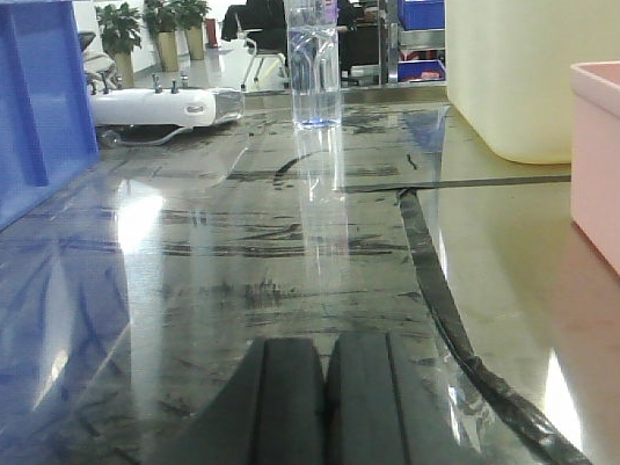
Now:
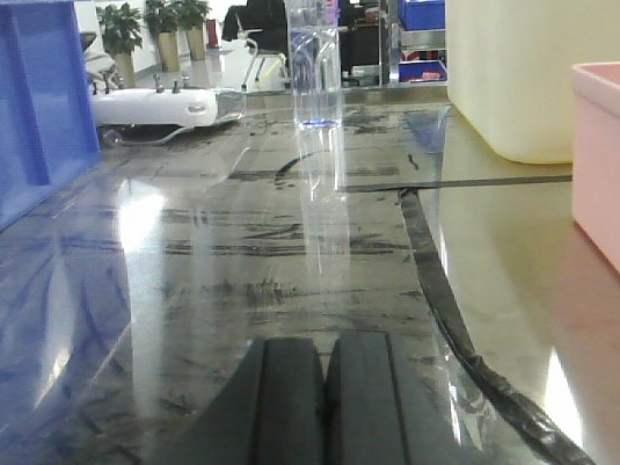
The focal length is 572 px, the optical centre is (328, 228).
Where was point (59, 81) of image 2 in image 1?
[58, 81]
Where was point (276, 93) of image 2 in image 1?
[275, 93]
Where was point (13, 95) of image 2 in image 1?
[11, 96]
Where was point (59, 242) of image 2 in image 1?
[57, 244]
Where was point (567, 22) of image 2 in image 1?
[566, 22]
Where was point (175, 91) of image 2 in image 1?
[174, 91]
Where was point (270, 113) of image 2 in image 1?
[269, 113]
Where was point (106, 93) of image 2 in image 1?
[104, 93]
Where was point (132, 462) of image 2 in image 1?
[130, 464]
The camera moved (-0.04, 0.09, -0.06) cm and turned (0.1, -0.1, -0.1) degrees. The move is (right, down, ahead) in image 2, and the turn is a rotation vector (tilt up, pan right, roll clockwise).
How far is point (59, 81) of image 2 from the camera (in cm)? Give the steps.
In image 1: (58, 81)
Lens distortion: small
Corrected for the turn = (58, 81) rotated by (-0.1, 0.1, 0.1) degrees = (60, 82)
Shift in x = 60 - 59 = 1 px, too small to triangulate
Estimated depth ≈ 50.9 cm
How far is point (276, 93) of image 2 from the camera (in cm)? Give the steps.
In image 1: (275, 93)
Lens distortion: small
Corrected for the turn = (275, 93) rotated by (-0.1, 0.1, 0.1) degrees = (276, 94)
Shift in y = 94 - 93 = 1 px, too small to triangulate
Estimated depth ≈ 85.7 cm
